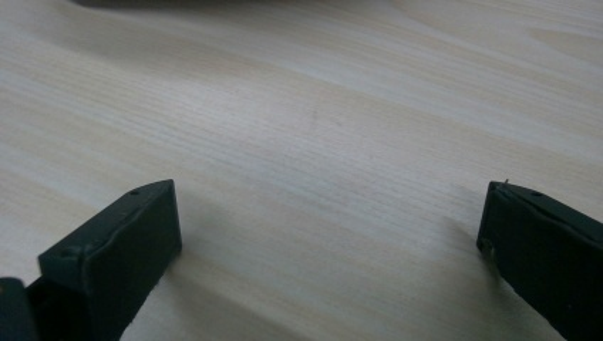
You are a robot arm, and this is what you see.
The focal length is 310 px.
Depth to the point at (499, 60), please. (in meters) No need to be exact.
0.14 meters.
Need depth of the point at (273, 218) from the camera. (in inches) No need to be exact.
I'd estimate 4 inches.
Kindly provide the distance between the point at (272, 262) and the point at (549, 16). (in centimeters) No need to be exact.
I get 17 centimeters.
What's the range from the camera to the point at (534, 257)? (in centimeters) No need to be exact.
7 centimeters or so.
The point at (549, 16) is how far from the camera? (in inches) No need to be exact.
The point at (549, 16) sits about 6 inches away.
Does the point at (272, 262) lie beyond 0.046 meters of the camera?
Yes.
